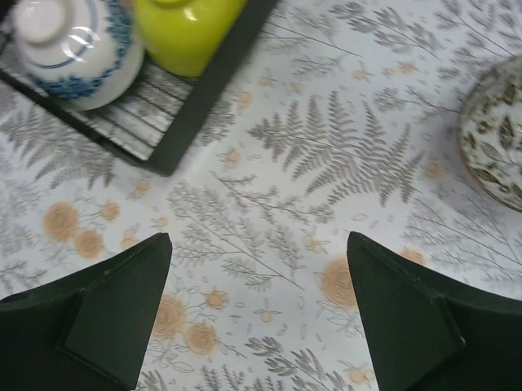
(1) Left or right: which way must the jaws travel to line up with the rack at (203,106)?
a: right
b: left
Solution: b
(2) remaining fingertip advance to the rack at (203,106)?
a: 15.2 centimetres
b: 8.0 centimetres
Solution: a
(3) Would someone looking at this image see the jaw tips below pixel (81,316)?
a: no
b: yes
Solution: a
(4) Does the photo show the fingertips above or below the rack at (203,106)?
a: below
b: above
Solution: a
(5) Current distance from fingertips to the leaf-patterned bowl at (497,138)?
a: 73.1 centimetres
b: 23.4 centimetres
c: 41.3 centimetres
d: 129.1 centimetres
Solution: b
